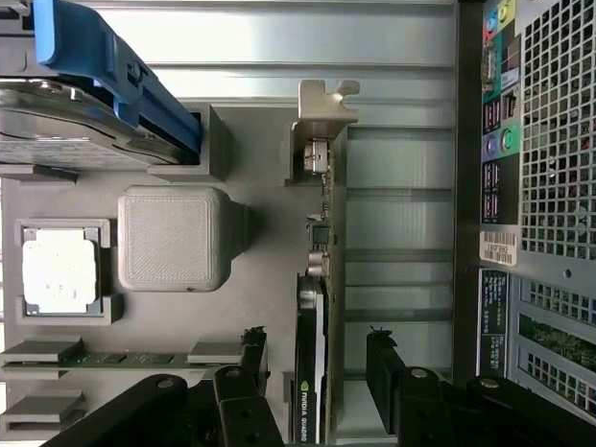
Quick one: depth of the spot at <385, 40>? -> 24.3cm
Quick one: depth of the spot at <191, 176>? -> 21.1cm
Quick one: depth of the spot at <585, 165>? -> 15.0cm
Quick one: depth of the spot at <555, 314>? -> 18.8cm
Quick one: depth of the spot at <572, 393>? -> 17.5cm
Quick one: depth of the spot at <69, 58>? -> 8.3cm
